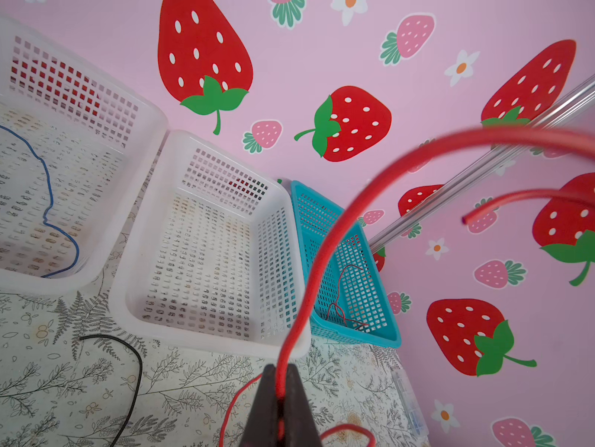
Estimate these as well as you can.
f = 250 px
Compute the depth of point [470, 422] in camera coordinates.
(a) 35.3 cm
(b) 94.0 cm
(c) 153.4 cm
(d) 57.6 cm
d

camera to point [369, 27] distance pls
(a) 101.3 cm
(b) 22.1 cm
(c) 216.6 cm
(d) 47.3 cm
d

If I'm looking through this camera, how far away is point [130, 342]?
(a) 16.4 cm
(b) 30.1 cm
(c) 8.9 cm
b

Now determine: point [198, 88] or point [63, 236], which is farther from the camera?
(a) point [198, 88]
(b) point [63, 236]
a

